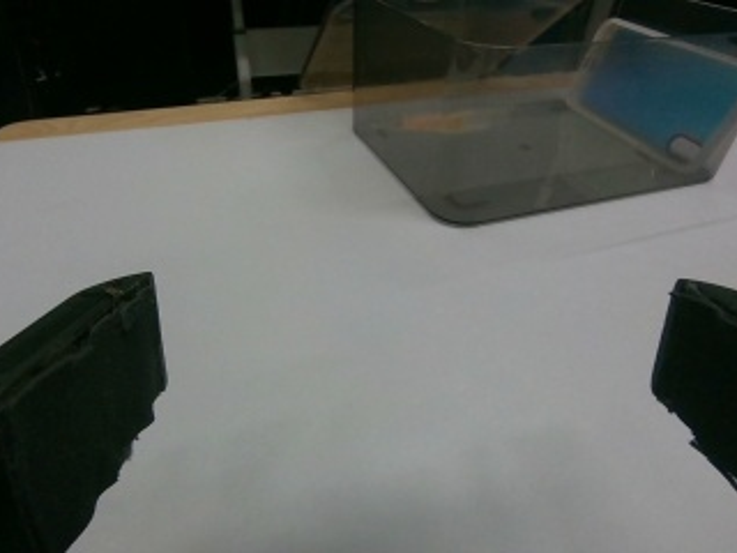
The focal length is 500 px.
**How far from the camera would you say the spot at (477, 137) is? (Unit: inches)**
approx. 10.0 inches

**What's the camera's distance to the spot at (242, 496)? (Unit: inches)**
approx. 6.3 inches

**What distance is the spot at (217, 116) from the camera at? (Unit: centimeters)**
approx. 43.9 centimeters

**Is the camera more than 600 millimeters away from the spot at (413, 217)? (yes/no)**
no

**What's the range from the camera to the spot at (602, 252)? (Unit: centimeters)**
approx. 27.6 centimeters

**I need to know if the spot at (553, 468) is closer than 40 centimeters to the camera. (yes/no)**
yes

